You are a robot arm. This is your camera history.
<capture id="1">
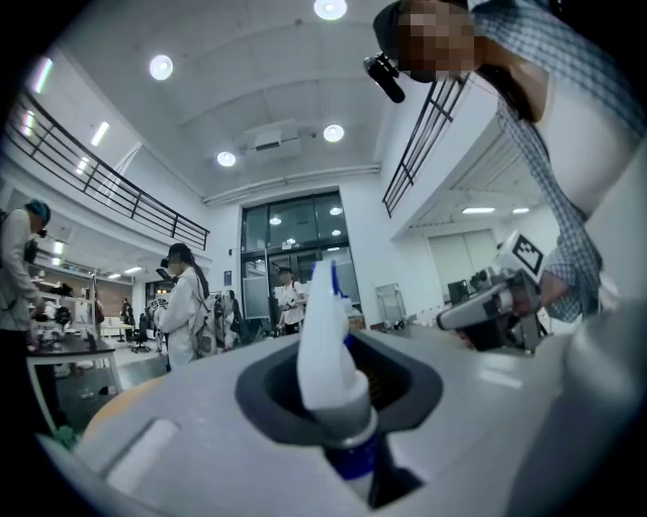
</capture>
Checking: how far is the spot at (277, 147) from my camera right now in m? The depth is 2.87 meters.
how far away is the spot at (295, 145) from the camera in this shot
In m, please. 2.92 meters.
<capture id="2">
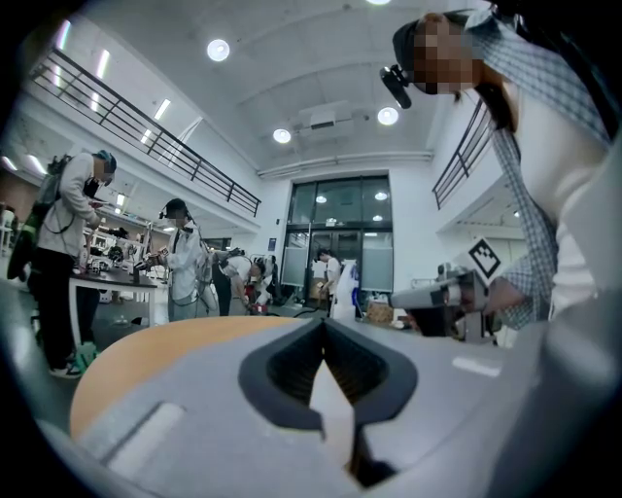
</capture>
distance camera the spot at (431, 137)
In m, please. 2.29 meters from the camera.
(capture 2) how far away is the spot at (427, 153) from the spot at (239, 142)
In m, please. My estimate is 4.55 meters.
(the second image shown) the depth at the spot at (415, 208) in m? The spot at (415, 208) sits about 2.81 meters away.
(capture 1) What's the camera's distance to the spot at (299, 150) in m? Depth: 3.07 meters.
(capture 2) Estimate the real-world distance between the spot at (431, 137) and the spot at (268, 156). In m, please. Best guess: 4.23 meters.
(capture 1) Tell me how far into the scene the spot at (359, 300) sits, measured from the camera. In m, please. 3.16 meters, roughly.
